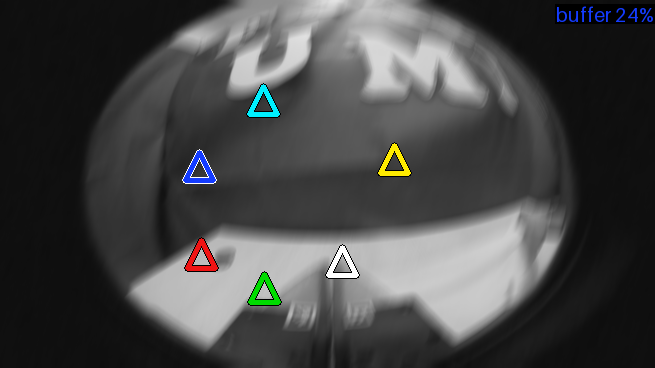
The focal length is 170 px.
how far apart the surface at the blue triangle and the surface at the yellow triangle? Roughly 59.9 cm.
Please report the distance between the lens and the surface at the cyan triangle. Roughly 35.6 cm.
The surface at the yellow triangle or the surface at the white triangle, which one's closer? The surface at the white triangle.
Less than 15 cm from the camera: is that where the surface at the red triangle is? No.
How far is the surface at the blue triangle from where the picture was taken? Roughly 44.0 cm.
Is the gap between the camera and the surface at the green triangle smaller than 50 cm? Yes.
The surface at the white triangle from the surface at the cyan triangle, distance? Roughly 47.6 cm.
